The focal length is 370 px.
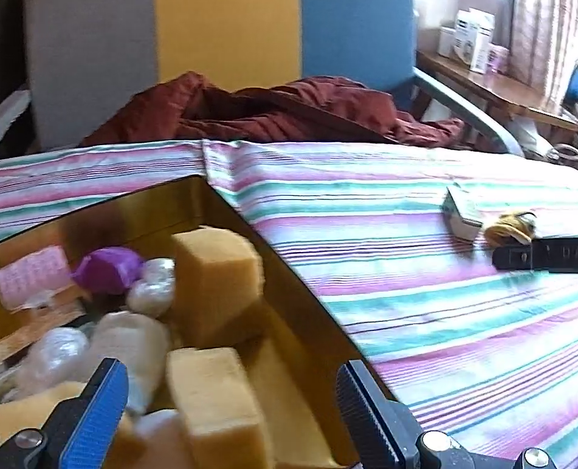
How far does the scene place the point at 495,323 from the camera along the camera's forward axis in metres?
0.31

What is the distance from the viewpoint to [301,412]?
0.765ft

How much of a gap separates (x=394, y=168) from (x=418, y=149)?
0.10 metres

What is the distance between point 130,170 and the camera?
1.453ft

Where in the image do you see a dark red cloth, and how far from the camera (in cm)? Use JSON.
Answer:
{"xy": [268, 112], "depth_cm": 63.2}

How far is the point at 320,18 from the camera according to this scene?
3.014ft

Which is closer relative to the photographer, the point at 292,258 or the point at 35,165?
the point at 292,258

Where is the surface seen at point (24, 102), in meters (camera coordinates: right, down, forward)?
(-0.696, -0.380, 0.780)

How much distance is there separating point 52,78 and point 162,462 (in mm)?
1028

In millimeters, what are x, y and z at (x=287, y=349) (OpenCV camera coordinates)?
(0, 85, 270)

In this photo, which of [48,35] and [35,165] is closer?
[35,165]

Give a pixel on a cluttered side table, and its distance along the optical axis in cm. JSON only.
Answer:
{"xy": [528, 94], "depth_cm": 115.0}

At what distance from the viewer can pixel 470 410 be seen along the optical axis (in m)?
0.24

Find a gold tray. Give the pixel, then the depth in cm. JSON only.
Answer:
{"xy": [292, 281], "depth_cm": 25.8}

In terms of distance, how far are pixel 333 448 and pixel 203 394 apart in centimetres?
11.1

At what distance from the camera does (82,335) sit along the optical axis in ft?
0.70

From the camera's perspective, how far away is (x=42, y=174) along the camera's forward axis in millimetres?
431

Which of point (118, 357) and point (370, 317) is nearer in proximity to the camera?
point (118, 357)

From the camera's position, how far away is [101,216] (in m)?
0.31

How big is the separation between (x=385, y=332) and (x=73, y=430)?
0.848 feet
